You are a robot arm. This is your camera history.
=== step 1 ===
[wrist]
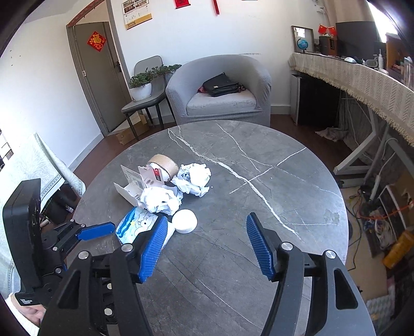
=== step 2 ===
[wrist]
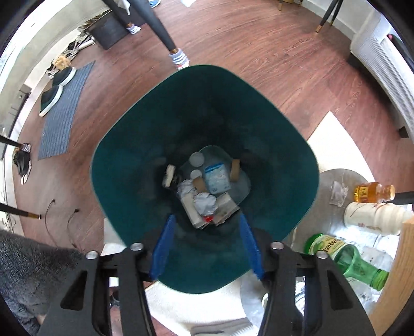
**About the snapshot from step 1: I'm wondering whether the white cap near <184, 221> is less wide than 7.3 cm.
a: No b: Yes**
b

